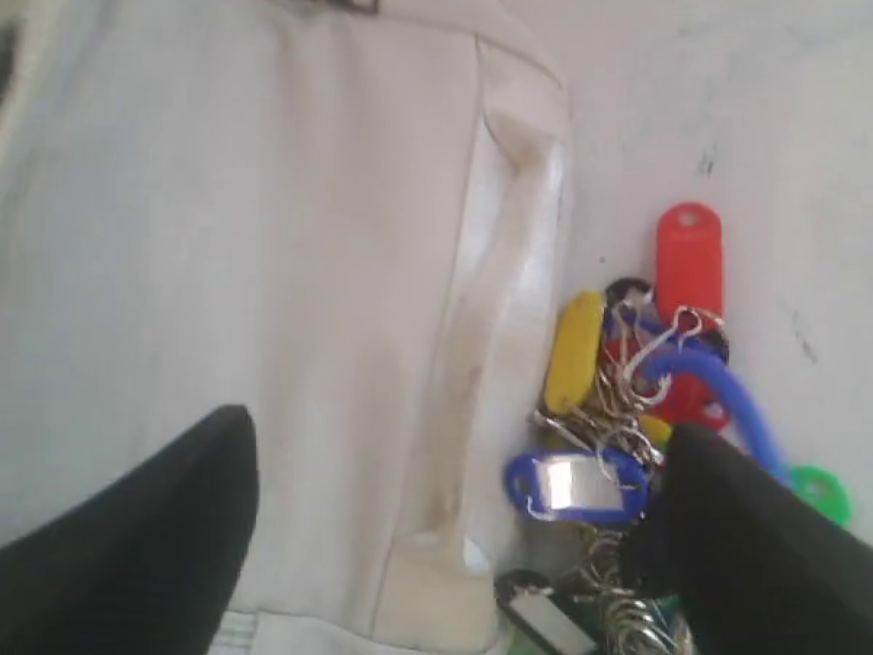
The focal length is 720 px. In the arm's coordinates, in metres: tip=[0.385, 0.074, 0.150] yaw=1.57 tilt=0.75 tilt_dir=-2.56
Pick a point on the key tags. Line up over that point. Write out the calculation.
Key tags: at (626, 395)
Spot straight below the gripper: (616, 465)
Error right in the image ~ 0.001 m
Error up in the image ~ 0.021 m
Image right, in the arm's axes = (cos(yaw), sin(yaw)) = (cos(1.57), sin(1.57)) = (0.001, 1.000)
Image up, in the arm's axes = (-sin(yaw), cos(yaw)) = (-1.000, 0.001)
Move = error right * image right + error up * image up = 0.001 * (0.001, 1.000) + 0.021 * (-1.000, 0.001) = (-0.021, 0.001) m
Goal = tip + move = (0.385, 0.074) + (-0.021, 0.001) = (0.364, 0.075) m
Length of the move = sqrt((-0.021)**2 + 0.001**2) = 0.021 m
Already lined up (within 0.02 m)? 0.021 >= 0.02, so no
